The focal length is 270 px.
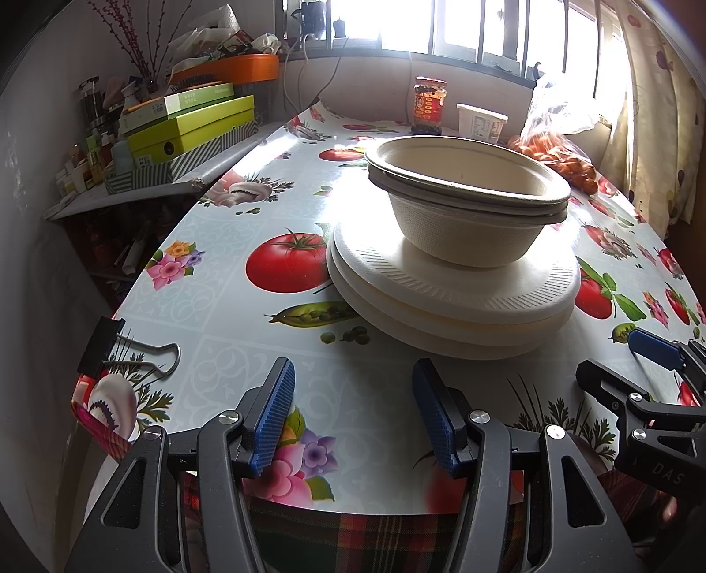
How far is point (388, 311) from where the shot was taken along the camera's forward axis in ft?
0.414

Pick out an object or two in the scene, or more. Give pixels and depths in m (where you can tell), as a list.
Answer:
- white tub (481, 124): 0.435 m
- sauce jar (428, 106): 0.426 m
- binder clip (100, 347)

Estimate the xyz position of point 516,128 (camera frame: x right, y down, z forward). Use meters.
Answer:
(0.480, -0.484, 0.565)

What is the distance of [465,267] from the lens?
149mm

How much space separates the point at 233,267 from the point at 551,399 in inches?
8.72

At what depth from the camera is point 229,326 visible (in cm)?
14.6

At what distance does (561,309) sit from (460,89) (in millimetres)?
742

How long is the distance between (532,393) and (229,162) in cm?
51.2

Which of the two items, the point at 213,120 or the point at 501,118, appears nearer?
the point at 213,120

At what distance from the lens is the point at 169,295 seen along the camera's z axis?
164 mm

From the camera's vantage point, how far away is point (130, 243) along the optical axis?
26.57 inches

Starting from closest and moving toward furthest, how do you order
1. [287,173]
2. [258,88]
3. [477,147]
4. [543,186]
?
[543,186], [477,147], [287,173], [258,88]

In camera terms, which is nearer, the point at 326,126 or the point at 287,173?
the point at 287,173

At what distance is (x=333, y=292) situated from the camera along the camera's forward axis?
16.6 centimetres

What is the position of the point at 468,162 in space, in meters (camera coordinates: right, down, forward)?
(0.094, -0.107, 0.184)

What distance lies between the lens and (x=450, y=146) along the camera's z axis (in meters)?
0.184

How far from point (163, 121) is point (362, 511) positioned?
0.538 m

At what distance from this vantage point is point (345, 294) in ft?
0.484
